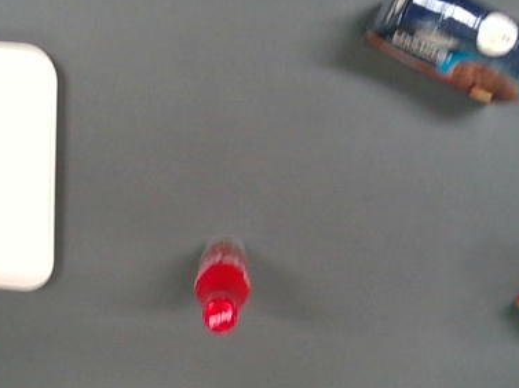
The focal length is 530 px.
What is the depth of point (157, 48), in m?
0.558
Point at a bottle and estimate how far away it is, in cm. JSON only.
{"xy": [223, 279], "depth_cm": 47.9}
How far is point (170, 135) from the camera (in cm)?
57.8
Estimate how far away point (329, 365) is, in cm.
63.3
